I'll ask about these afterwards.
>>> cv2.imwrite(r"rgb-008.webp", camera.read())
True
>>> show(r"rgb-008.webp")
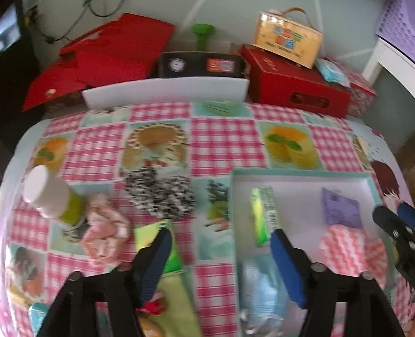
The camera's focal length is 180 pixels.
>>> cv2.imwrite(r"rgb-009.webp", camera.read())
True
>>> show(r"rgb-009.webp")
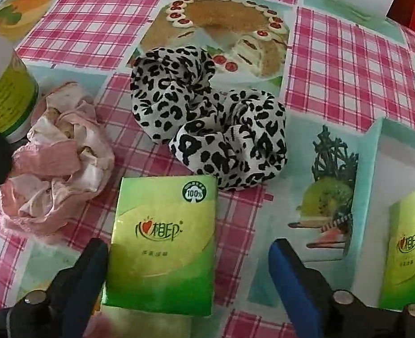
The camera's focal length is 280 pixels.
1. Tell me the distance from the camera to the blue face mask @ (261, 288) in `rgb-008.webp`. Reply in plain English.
The camera sees the blue face mask @ (261, 288) in `rgb-008.webp` at a depth of 6.2 inches.
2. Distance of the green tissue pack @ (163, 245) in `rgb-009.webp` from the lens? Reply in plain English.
The depth of the green tissue pack @ (163, 245) in `rgb-009.webp` is 4.2 inches.
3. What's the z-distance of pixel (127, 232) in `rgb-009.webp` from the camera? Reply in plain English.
Seen from the camera, pixel (127, 232) in `rgb-009.webp` lies at a depth of 4.4 inches.
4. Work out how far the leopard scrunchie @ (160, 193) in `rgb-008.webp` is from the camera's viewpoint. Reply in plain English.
Along the camera's viewing axis, the leopard scrunchie @ (160, 193) in `rgb-008.webp` is 8.7 inches out.
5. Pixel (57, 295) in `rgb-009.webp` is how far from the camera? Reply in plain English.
Pixel (57, 295) in `rgb-009.webp` sits 2.7 inches from the camera.
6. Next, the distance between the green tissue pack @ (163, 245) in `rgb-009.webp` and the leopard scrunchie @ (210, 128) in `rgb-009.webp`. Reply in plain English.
The leopard scrunchie @ (210, 128) in `rgb-009.webp` lies at a distance from the green tissue pack @ (163, 245) in `rgb-009.webp` of about 2.4 inches.
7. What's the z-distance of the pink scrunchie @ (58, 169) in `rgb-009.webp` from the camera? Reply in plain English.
The camera is separated from the pink scrunchie @ (58, 169) in `rgb-009.webp` by 5.0 inches.
